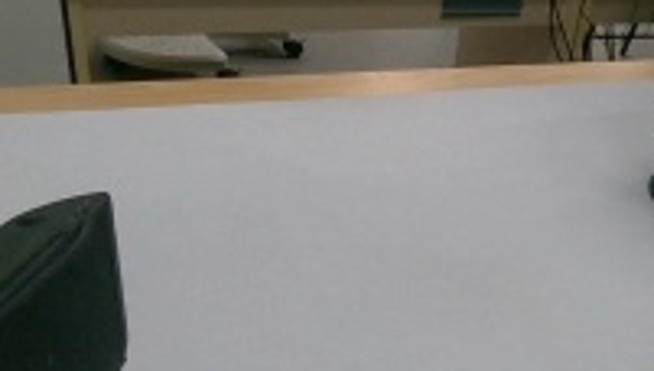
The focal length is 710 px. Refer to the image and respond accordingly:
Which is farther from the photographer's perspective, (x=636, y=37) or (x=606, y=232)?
(x=636, y=37)

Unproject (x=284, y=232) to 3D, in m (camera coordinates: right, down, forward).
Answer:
(-0.019, 0.022, 0.329)

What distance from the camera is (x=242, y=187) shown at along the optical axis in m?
0.362

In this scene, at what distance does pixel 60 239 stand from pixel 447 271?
0.244 meters

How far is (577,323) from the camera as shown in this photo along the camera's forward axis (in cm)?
28.1

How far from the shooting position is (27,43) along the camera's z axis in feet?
4.447

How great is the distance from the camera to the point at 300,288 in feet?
0.964

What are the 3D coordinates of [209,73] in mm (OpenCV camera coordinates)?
(-331, -320, 2037)

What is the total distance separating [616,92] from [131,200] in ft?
1.190

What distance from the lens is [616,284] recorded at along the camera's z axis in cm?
30.6

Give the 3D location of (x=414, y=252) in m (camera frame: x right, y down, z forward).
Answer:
(0.040, 0.030, 0.320)

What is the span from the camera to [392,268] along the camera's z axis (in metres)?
0.309

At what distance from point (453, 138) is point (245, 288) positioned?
190mm

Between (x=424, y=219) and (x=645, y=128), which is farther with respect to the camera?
(x=645, y=128)

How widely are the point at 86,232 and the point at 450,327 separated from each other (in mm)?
213

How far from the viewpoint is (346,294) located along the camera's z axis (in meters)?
0.291

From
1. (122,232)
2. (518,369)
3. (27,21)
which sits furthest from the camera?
(27,21)

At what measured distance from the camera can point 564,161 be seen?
0.411 m

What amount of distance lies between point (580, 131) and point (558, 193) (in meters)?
0.094

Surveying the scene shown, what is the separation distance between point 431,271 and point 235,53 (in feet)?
6.654

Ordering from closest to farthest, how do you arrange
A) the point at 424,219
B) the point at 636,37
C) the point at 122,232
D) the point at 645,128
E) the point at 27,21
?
the point at 122,232, the point at 424,219, the point at 645,128, the point at 27,21, the point at 636,37

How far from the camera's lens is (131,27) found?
4.753 ft

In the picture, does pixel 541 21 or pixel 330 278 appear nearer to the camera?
pixel 330 278
